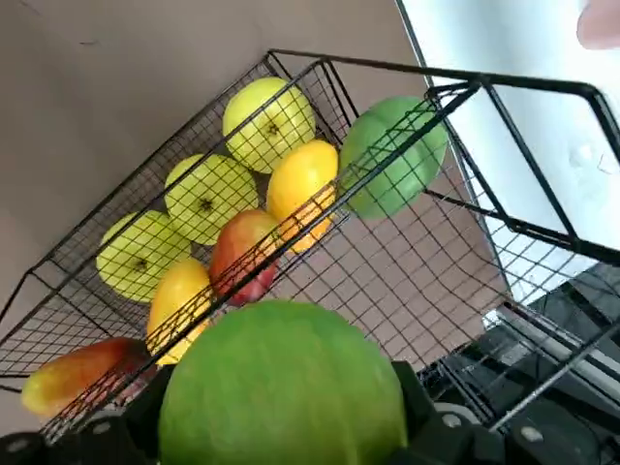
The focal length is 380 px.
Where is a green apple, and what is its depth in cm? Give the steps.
Pixel: (137, 259)
Endpoints: (111, 286), (169, 218)
Apparent size = sqrt((169 - 111)^2 + (286 - 218)^2) = 89 px
True size ≈ 10.2 cm
Depth = focal length * true size / apparent size = 380 * 10.2 / 89 = 43.6 cm
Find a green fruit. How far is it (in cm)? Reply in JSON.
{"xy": [283, 385], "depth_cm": 9.9}
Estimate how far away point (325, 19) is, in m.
0.490
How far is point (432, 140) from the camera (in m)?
0.264
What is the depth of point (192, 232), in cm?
43.1
